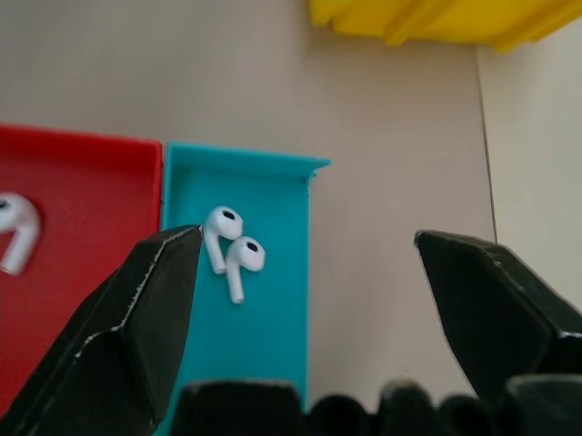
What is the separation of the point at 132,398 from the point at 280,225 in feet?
0.417

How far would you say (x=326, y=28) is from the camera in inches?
8.49

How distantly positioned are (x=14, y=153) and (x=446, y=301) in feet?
0.599

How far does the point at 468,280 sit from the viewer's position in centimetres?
7.7

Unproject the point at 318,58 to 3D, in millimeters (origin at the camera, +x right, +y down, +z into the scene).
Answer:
(19, -94, 212)

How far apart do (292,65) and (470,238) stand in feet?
0.515

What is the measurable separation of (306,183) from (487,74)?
0.175 m

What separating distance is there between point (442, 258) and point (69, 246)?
0.501 feet

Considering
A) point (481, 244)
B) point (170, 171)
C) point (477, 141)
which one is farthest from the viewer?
point (477, 141)

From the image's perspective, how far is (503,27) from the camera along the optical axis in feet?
0.692

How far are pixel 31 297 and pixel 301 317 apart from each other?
121mm

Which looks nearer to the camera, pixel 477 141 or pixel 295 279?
pixel 295 279

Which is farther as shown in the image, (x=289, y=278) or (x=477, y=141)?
(x=477, y=141)

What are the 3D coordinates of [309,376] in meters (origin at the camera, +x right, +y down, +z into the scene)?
(0.011, 0.078, 0.174)

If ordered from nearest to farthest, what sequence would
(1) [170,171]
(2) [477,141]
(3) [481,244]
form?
(3) [481,244], (1) [170,171], (2) [477,141]

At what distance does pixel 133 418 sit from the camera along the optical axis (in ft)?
0.205

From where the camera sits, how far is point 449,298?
85 mm

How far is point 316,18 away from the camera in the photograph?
18.5cm

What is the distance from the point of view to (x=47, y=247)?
0.157 metres

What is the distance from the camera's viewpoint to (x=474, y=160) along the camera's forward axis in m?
0.239

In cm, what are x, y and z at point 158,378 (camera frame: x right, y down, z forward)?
(-2.4, 3.1, 6.7)

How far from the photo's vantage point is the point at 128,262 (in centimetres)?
7.1

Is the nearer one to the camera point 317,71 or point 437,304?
point 437,304
